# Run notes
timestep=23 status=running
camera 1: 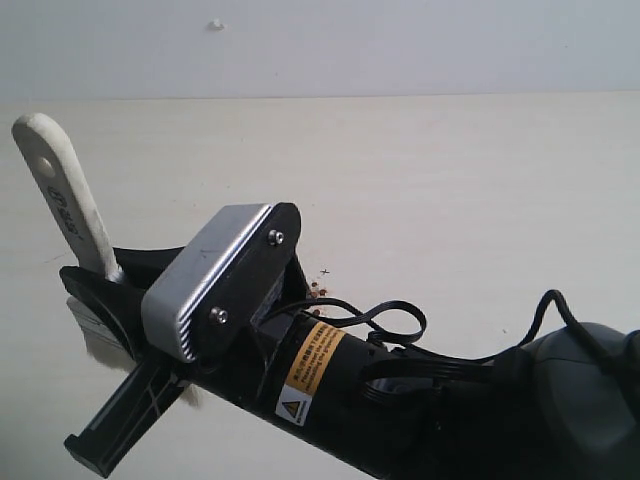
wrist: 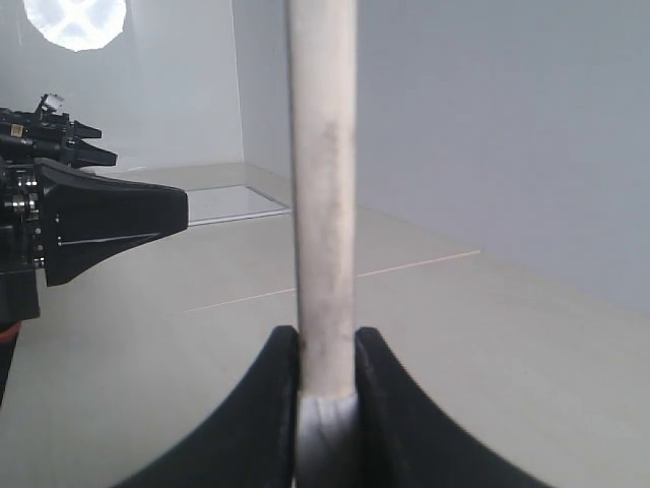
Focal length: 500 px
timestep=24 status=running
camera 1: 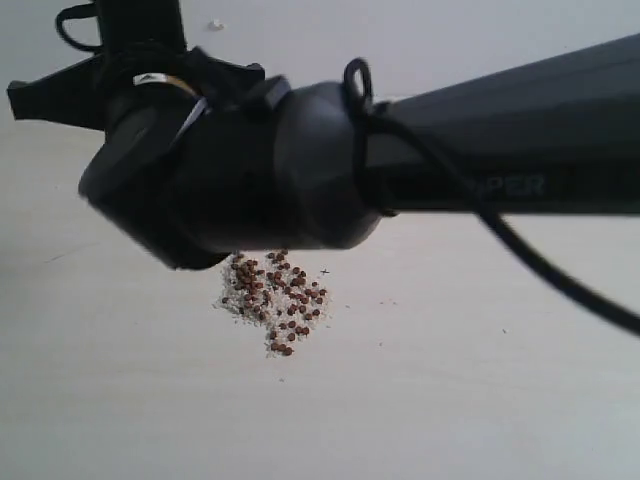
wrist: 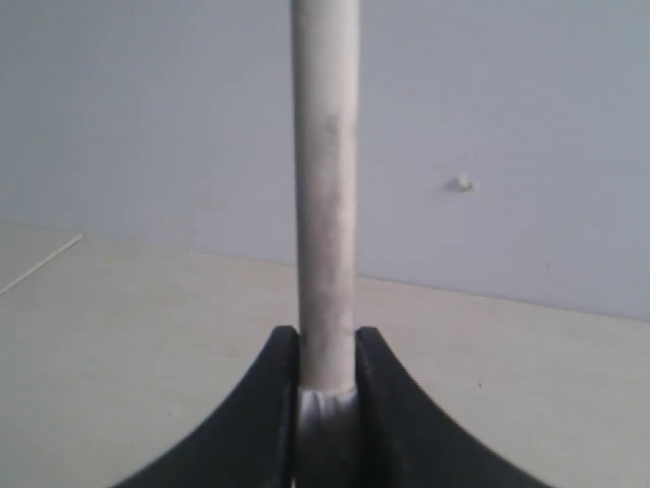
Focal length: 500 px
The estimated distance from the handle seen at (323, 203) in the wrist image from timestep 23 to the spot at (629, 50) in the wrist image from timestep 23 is 67 centimetres.
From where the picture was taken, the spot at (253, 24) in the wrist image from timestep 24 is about 45 centimetres away.
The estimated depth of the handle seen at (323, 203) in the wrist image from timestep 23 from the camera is 8 centimetres.
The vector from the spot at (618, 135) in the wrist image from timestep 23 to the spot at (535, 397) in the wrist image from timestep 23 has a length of 36 centimetres.
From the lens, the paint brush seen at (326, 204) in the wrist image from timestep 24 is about 8 centimetres away.
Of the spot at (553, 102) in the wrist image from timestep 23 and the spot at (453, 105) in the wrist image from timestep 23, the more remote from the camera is the spot at (453, 105) in the wrist image from timestep 23.
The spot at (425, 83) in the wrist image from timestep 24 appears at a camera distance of 43 centimetres.
